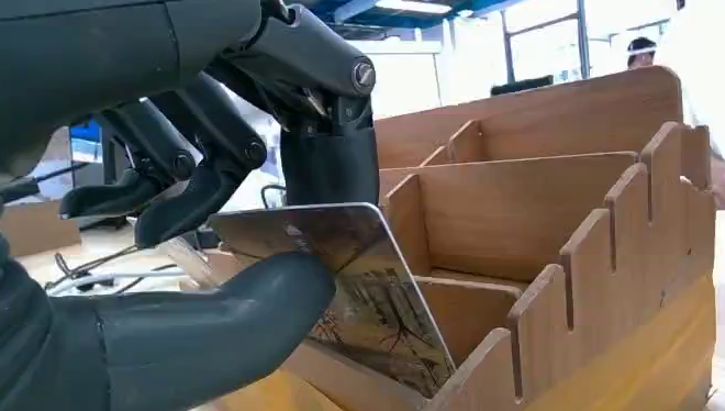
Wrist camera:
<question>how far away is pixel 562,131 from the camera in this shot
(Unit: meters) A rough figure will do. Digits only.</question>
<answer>0.23</answer>
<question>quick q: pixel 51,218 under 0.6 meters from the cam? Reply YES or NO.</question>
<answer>NO</answer>
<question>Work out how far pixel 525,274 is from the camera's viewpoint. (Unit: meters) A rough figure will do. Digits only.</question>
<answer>0.21</answer>
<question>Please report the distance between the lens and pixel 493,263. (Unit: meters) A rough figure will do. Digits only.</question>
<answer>0.22</answer>
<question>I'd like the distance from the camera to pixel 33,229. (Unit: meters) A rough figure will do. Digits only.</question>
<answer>1.08</answer>
